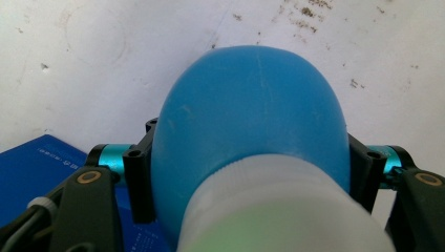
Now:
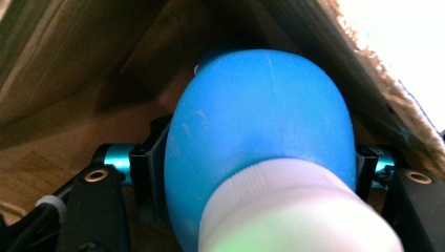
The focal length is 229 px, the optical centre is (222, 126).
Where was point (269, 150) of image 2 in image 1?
moved
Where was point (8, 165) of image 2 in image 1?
out of view
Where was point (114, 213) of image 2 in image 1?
on the gripper
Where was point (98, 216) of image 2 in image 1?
on the gripper
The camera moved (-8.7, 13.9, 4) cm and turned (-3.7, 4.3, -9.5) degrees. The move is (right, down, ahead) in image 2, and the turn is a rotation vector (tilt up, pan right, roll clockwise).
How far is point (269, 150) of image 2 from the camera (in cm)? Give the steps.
In image 1: it moved, so can't triangulate
Estimated depth ≈ 6.5 cm
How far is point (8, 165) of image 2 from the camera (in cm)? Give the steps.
In image 1: out of view, so can't triangulate
Estimated depth ≈ 7.1 cm
